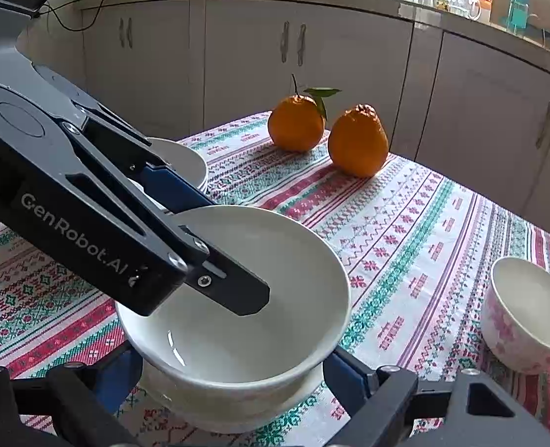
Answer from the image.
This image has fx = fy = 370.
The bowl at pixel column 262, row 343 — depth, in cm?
16.7
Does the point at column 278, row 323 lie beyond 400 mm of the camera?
Nope
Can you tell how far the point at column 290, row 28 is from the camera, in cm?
106.4
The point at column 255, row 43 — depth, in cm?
115.2
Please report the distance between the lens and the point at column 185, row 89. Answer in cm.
139.9
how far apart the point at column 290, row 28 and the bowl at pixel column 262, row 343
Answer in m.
1.132
